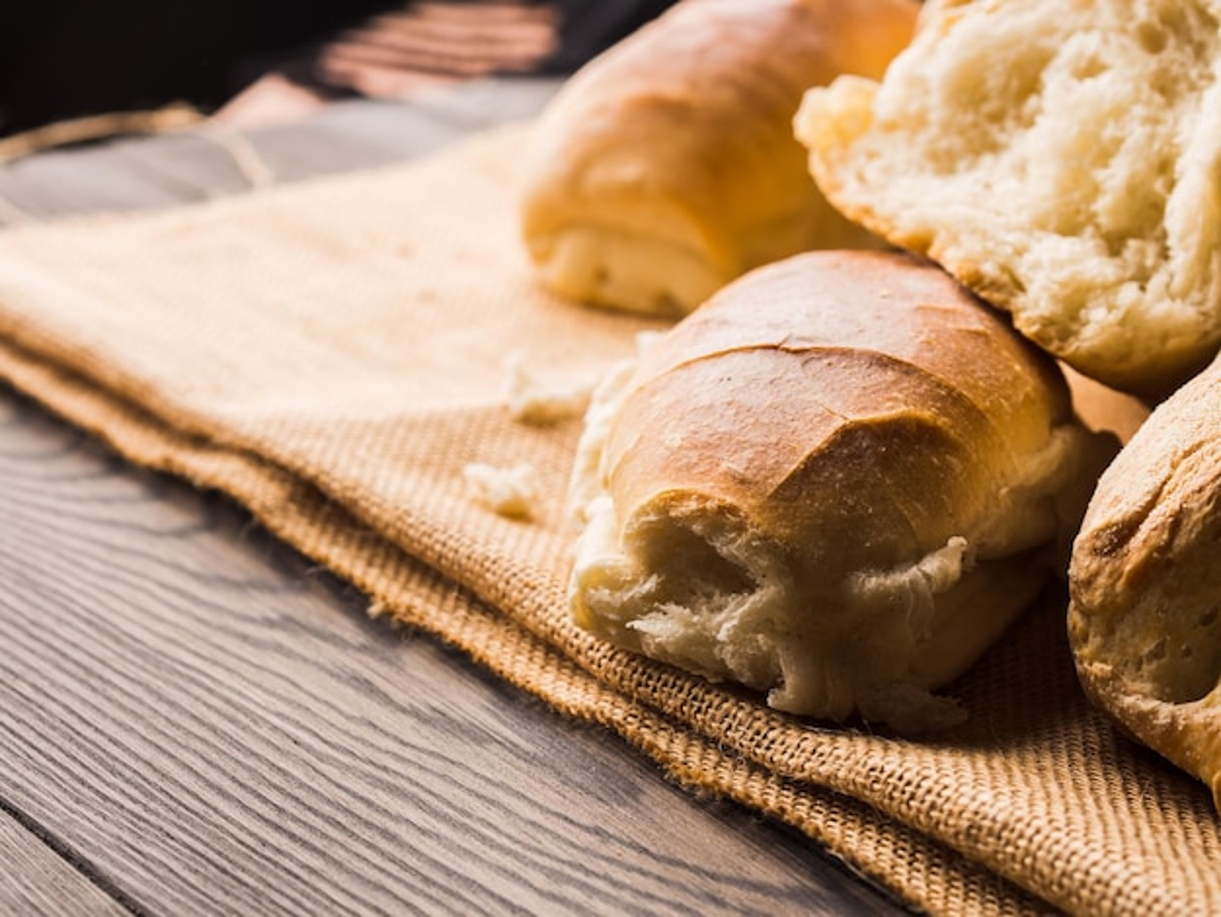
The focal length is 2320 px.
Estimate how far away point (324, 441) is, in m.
0.539
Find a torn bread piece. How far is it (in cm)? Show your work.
Position in the image: (827, 486)
Edge pixels: (578, 553), (1108, 436)
Size in pixels = √((1108 − 578)² + (553 − 436)²) = 543 px
True size ≈ 10.5 cm
Depth = focal length × true size / size in pixels = 2320 × 10.5 / 543 = 44.9 cm
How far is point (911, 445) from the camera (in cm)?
44.4
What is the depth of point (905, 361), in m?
0.457
